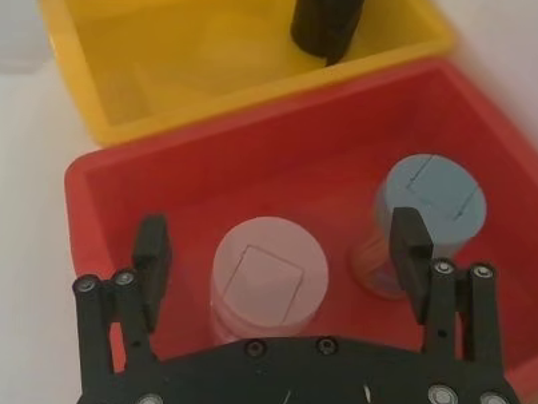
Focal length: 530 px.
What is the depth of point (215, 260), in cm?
22.0
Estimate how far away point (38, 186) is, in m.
0.320
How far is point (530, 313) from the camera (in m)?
0.294
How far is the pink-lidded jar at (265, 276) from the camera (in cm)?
21.9
